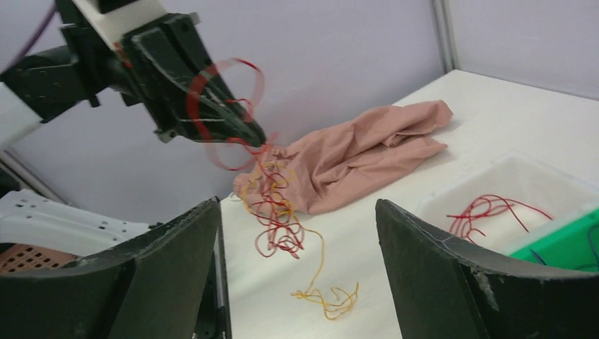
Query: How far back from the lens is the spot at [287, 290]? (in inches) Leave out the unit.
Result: 18.7
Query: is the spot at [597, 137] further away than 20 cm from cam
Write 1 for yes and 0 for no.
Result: 1
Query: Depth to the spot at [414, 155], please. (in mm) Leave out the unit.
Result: 539
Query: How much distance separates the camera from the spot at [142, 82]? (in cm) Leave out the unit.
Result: 24.8
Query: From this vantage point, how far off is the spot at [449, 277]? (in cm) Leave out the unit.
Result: 7.6
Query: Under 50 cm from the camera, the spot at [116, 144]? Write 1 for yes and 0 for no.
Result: 0
